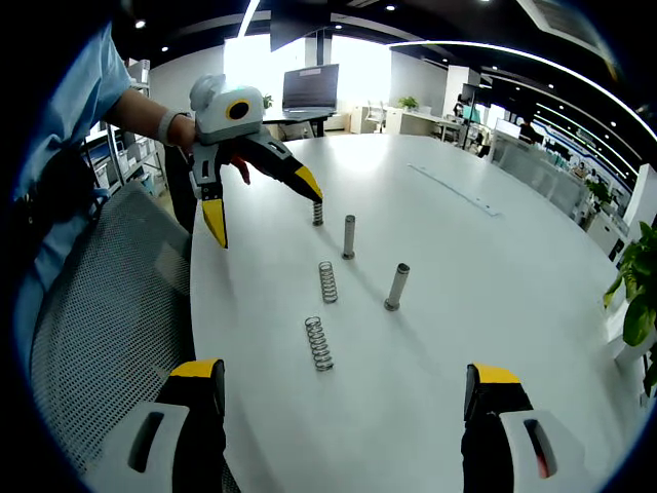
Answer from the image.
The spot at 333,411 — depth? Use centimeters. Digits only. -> 14.8
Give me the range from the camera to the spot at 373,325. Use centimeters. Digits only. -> 21.1
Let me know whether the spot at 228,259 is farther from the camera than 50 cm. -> Nope.
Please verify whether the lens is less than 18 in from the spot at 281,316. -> Yep.
